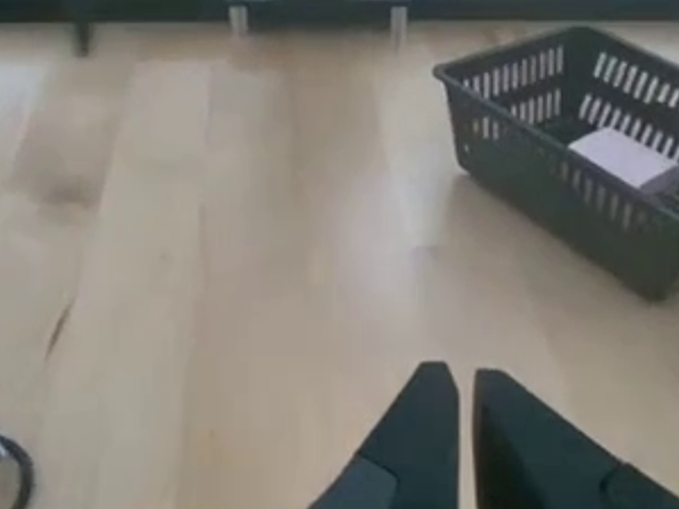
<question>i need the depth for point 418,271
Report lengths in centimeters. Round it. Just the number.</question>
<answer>32</answer>
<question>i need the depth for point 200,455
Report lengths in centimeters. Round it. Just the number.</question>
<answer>25</answer>
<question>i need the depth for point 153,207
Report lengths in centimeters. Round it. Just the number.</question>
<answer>36</answer>
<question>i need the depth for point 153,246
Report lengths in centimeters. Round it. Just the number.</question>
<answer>34</answer>
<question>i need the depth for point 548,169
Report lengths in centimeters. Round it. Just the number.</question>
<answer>32</answer>
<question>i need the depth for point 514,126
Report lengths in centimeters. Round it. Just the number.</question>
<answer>32</answer>
